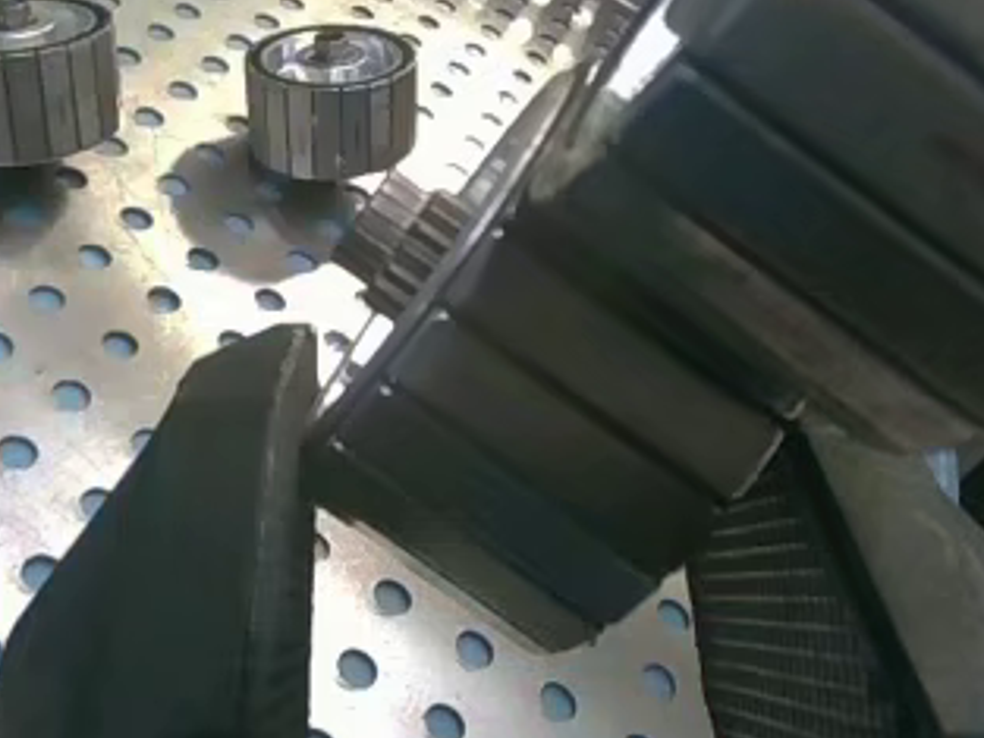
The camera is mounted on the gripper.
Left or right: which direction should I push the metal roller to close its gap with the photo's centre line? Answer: right
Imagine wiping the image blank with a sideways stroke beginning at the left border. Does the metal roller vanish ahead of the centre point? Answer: yes
